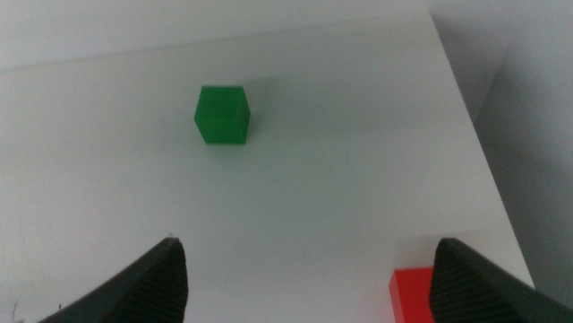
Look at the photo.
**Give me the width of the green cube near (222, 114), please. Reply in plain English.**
The green cube near (222, 114): about 2.8 inches.

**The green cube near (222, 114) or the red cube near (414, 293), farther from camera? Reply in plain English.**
Farther: the green cube

